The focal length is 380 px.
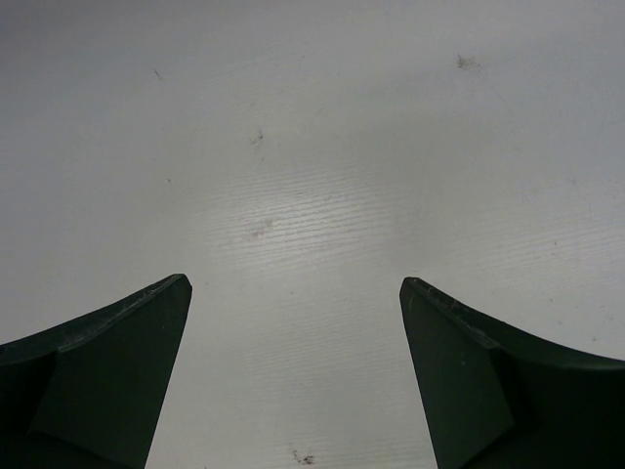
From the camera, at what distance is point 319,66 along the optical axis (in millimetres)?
354

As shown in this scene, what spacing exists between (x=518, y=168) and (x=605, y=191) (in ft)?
0.218

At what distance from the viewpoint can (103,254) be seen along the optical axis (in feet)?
1.168

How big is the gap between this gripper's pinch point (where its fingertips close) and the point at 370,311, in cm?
17.2

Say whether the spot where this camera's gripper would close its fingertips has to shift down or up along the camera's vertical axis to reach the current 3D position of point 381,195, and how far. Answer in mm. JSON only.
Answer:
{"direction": "up", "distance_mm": 54}

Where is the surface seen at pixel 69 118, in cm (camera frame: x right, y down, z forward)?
(-24.7, -12.6, 39.1)

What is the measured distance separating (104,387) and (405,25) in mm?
373

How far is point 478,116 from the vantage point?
321mm

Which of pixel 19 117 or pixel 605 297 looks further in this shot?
pixel 19 117

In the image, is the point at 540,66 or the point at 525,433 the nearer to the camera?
the point at 525,433

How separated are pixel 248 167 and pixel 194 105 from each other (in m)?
0.088

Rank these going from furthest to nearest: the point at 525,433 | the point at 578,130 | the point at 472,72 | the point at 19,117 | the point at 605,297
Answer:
the point at 19,117 → the point at 472,72 → the point at 578,130 → the point at 605,297 → the point at 525,433

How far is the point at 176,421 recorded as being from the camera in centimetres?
31.7

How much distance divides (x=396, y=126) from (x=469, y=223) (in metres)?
0.103

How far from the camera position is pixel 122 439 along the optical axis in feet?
0.322

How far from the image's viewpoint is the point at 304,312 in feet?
1.035

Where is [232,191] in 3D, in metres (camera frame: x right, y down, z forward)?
(-0.068, -0.045, 0.346)

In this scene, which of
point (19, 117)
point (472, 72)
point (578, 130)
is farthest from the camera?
point (19, 117)

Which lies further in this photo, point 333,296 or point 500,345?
point 333,296

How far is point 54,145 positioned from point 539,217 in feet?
1.509

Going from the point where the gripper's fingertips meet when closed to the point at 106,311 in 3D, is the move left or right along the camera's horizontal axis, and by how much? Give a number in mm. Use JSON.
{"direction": "left", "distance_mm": 49}

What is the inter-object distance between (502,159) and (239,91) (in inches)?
9.57

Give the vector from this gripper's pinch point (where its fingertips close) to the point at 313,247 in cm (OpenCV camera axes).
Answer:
(1.0, -1.1, 17.5)

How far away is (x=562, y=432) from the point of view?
5.9 centimetres

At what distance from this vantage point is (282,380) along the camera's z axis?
309 mm

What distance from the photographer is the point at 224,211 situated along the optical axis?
1.126 feet

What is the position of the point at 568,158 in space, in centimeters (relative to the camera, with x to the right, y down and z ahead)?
(20.9, -6.6, 30.3)
